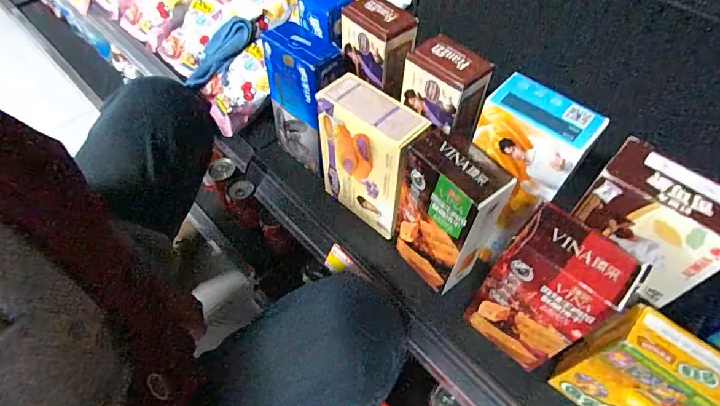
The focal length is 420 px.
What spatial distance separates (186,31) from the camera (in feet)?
2.304

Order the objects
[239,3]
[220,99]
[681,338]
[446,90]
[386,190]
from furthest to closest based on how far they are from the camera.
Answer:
[239,3] → [220,99] → [386,190] → [446,90] → [681,338]

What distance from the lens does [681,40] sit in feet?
1.596

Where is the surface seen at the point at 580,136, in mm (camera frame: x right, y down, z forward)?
(182, -55, 344)

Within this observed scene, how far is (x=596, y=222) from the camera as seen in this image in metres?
0.366

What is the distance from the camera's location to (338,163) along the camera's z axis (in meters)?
0.511

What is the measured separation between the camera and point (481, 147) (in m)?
0.405

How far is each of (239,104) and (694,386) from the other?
608mm

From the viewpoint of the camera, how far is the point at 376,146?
43.6 cm

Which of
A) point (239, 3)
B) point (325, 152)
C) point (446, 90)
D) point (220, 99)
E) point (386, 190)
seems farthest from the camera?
point (239, 3)

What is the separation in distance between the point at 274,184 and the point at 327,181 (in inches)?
3.53

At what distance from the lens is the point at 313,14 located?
50.0 centimetres

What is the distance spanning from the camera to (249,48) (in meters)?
0.658

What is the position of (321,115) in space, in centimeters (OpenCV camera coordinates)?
(-4.4, -10.0, 47.9)

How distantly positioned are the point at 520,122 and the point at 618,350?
0.203 m

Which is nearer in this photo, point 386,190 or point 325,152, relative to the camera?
point 386,190

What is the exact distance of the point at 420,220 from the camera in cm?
44.0

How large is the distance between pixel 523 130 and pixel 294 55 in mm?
264

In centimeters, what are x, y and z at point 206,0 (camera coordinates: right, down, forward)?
(-26.1, -34.3, 70.9)

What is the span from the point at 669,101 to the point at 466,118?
1.059 ft

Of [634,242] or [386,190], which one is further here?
[386,190]

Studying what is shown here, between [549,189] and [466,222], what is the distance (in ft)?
0.273

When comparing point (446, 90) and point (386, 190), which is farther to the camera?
point (386, 190)
